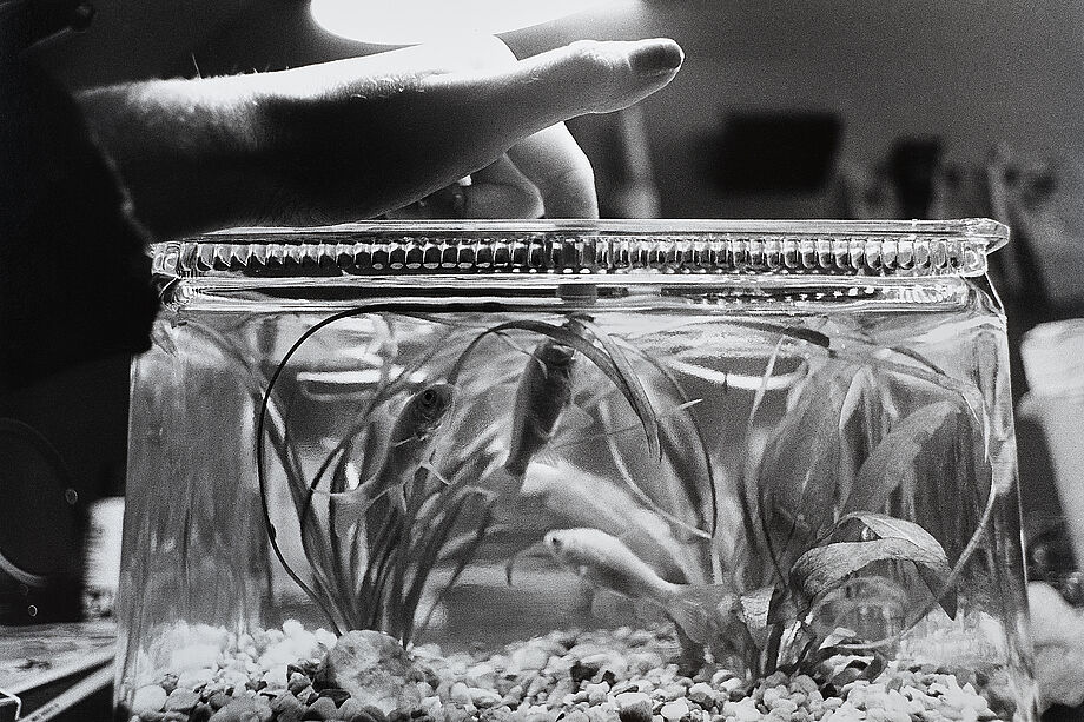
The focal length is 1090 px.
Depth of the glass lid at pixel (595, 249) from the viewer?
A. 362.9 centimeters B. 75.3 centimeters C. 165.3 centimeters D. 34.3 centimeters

D. 34.3 centimeters

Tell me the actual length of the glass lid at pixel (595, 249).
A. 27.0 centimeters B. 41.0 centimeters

A. 27.0 centimeters

